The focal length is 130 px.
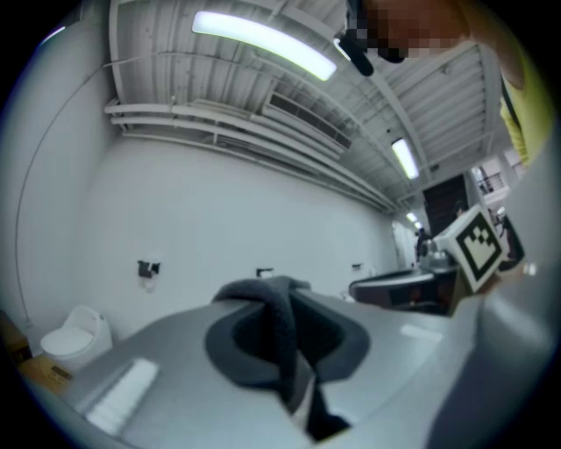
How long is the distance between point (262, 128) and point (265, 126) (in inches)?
3.89

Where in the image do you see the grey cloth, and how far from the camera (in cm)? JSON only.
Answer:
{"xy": [283, 326], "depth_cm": 9.0}

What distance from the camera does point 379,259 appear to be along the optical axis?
2698mm

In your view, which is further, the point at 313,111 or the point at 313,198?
the point at 313,198

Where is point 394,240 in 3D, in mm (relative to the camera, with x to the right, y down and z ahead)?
(3802, 533, 3600)

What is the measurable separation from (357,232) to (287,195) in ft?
5.50

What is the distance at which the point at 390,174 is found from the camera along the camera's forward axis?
2.35m

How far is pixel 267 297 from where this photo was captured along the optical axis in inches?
3.35

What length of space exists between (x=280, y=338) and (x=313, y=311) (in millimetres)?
45

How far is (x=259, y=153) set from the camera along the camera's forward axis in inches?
66.52

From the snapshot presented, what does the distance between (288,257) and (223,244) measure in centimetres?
75.8

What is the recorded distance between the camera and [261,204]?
157.7 cm

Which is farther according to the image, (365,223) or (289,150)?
(365,223)

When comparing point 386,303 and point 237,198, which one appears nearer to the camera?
point 386,303

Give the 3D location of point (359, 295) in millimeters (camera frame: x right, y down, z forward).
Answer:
(103, 92, 146)

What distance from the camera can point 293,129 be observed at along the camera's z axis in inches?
53.51

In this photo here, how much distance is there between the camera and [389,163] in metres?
2.03

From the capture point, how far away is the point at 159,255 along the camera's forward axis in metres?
0.93
